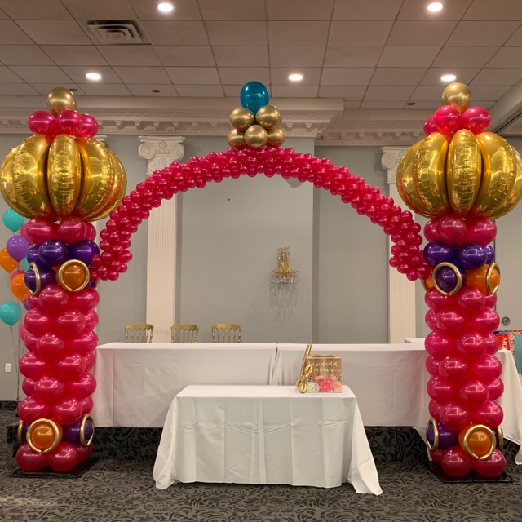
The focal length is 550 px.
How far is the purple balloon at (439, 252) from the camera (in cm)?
386.9
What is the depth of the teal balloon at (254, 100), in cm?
427.0
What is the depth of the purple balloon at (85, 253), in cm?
403.1
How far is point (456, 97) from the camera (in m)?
3.873
